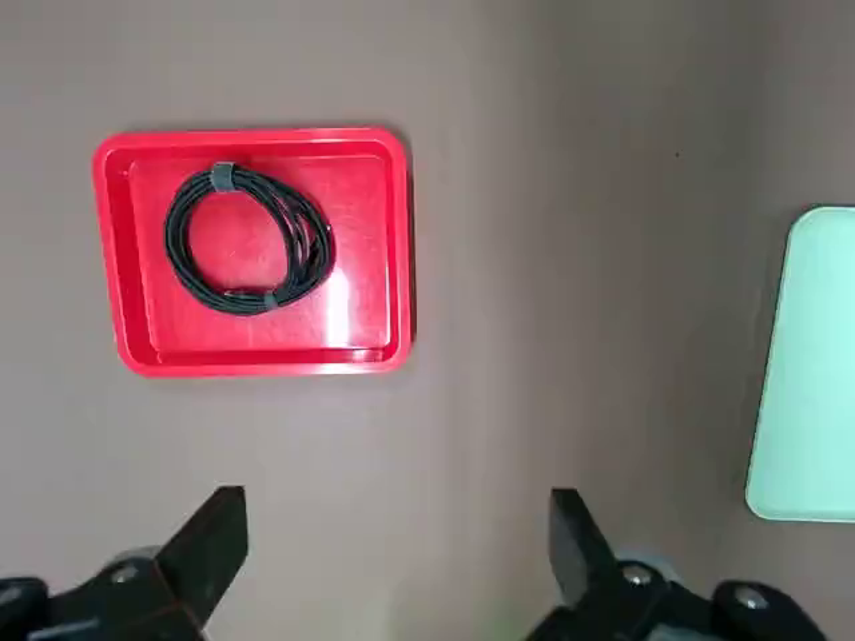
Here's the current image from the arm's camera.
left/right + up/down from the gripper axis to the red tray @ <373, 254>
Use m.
Move 0.062m left and 0.078m up.
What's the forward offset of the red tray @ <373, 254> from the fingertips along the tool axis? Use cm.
Close to 43.6cm.
